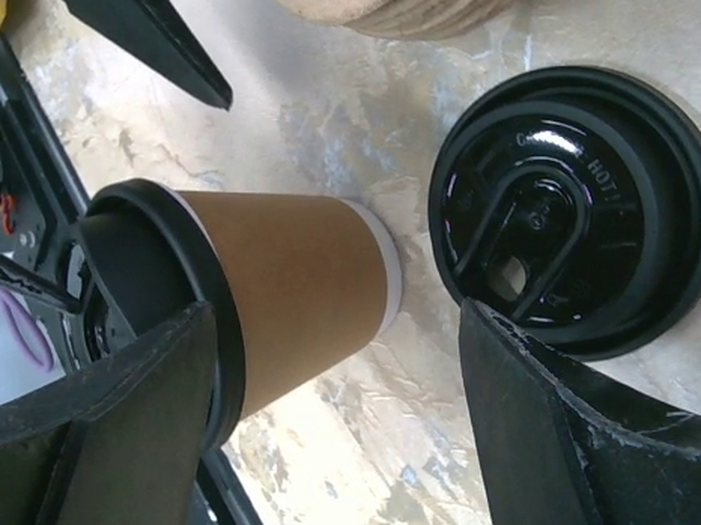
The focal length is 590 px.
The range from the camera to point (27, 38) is 44.9cm.
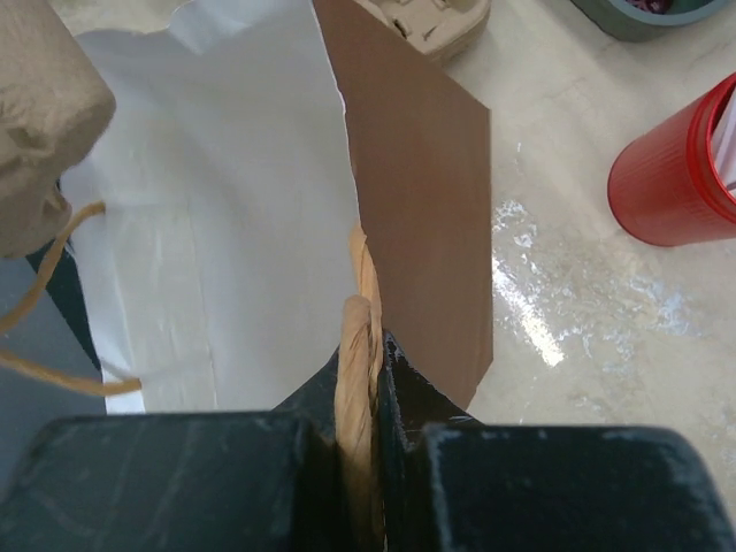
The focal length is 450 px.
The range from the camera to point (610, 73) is 41.3cm.
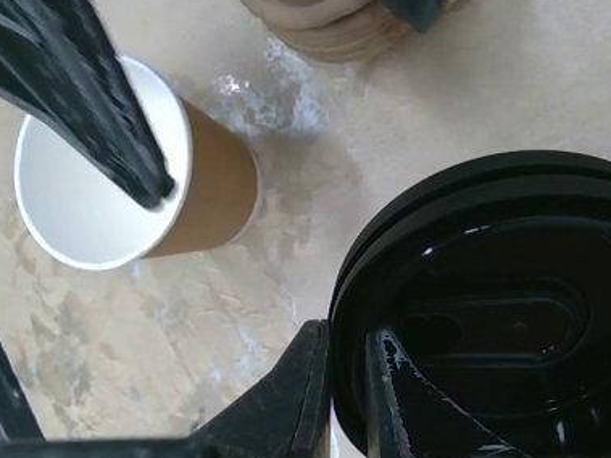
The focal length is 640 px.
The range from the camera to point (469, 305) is 14.5cm.
